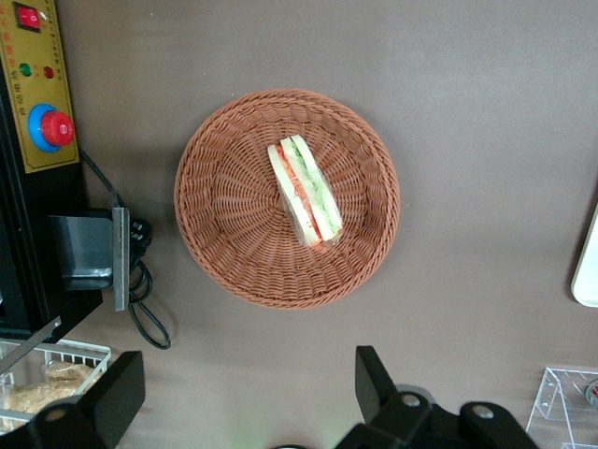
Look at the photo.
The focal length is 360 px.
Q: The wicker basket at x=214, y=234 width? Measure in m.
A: 0.287 metres
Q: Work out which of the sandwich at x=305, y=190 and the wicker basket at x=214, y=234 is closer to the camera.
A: the sandwich
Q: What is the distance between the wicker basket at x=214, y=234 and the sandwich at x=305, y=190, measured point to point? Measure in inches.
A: 6.8 inches
